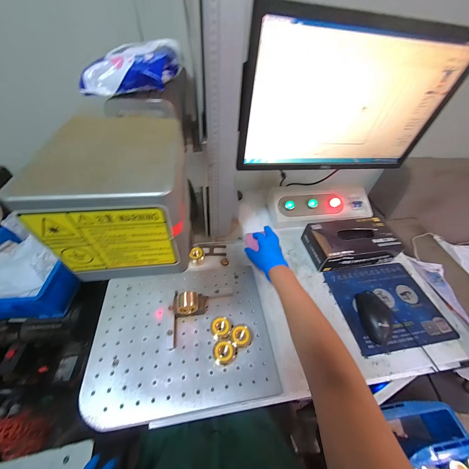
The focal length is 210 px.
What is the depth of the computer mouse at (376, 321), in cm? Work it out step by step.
Edges: (367, 291), (384, 345)
True span ≈ 12.7 cm
Span in the image = sqrt((384 - 367)^2 + (345 - 291)^2) = 57 px
Depth = focal length * true span / span in the image = 210 * 12.7 / 57 = 46.8 cm
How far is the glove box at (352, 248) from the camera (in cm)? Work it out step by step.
Edges: (307, 252), (397, 238)
True span ≈ 25.3 cm
Span in the image = sqrt((397 - 307)^2 + (252 - 238)^2) = 91 px
Depth = focal length * true span / span in the image = 210 * 25.3 / 91 = 58.4 cm
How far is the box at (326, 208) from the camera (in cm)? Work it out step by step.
Edges: (268, 208), (369, 200)
True span ≈ 33.0 cm
Span in the image = sqrt((369 - 268)^2 + (208 - 200)^2) = 101 px
Depth = focal length * true span / span in the image = 210 * 33.0 / 101 = 68.6 cm
